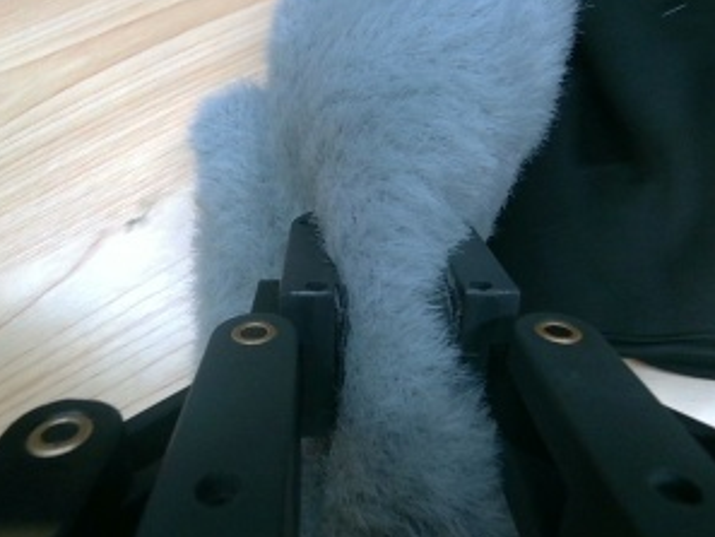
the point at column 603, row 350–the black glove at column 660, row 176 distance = 93 millimetres
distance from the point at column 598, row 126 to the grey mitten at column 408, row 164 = 77 millimetres
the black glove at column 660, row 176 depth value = 144 millimetres
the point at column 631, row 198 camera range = 140 millimetres
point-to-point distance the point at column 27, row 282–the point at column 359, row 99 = 111 millimetres
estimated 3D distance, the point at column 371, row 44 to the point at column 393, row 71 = 9 millimetres
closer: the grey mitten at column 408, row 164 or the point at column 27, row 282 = The grey mitten at column 408, row 164
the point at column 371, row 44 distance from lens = 109 millimetres
